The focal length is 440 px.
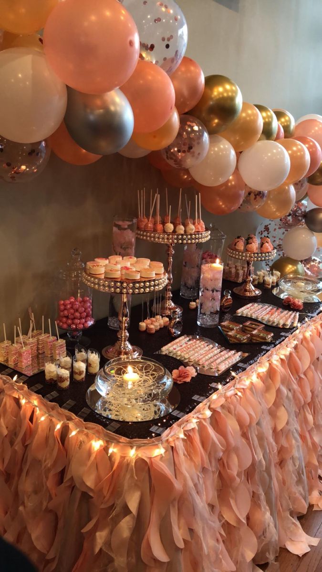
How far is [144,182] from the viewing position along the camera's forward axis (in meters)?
2.18

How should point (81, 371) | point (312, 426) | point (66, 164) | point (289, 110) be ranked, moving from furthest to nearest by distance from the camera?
point (289, 110)
point (312, 426)
point (66, 164)
point (81, 371)

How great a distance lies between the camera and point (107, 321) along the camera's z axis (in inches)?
79.7

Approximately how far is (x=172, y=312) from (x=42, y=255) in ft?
2.26

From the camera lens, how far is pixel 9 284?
5.47 ft

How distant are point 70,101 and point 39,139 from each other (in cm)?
14

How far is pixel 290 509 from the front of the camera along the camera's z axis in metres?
1.85

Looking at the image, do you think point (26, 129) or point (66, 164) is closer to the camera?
point (26, 129)

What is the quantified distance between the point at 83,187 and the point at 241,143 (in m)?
0.75

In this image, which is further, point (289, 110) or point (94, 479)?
point (289, 110)

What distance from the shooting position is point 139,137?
62.0 inches

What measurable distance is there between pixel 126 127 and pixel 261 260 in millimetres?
1434

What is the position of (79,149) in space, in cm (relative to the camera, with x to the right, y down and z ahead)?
(-27, -45, 146)

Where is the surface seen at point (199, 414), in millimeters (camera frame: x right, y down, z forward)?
(120, 398, 1366)

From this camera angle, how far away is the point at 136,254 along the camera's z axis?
225cm

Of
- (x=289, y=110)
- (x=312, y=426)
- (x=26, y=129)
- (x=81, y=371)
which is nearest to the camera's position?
(x=26, y=129)

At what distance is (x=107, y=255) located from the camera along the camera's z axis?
6.80ft

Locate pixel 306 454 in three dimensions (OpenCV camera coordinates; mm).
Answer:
(671, 781, 2041)

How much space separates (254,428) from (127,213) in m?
1.13

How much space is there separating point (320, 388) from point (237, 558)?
96 cm

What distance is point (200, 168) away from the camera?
1900mm

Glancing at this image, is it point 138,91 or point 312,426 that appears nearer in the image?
point 138,91

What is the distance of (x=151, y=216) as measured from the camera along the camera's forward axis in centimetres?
211
